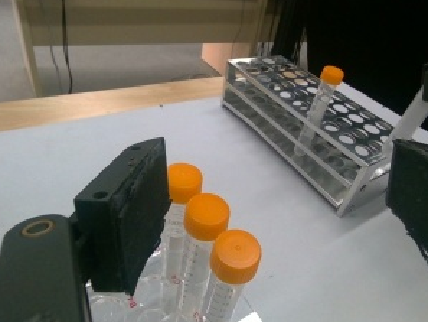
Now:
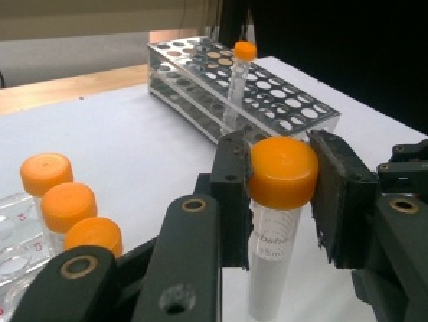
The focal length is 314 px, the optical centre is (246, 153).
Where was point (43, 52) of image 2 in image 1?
[106, 57]
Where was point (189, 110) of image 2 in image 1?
[263, 126]
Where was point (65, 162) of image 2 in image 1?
[199, 173]
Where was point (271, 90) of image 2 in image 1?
[349, 114]
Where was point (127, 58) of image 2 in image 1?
[180, 67]
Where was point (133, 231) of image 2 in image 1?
hidden
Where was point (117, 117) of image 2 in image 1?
[194, 127]
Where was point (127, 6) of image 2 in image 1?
[188, 19]
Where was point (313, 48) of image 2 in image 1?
[368, 70]
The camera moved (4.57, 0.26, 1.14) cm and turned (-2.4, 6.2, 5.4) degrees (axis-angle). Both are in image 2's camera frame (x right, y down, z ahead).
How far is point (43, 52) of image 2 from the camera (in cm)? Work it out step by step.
Match in image 1: (106, 57)
Lens distortion: small
Without the rotation = (106, 57) rotated by (2.4, -6.2, -5.4) degrees = (51, 53)
Shift in x = 51 - 43 = 8 px, too small to triangulate
Estimated depth: about 201.8 cm
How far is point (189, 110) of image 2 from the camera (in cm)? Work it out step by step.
Match in image 1: (263, 126)
Lens distortion: small
Without the rotation = (263, 126) rotated by (2.4, -6.2, -5.4) degrees = (226, 113)
Shift in x = 226 - 189 = 37 px
Pixels from centre = 226 - 246 = -20 px
Depth = (focal length * move right - pixels from centre * move ahead) / shift = (314 * 4.57 - (-20) * 1.14) / 37 = (1434.98 - (-22.8)) / 37 = 1457.78 / 37 = 39.4 cm
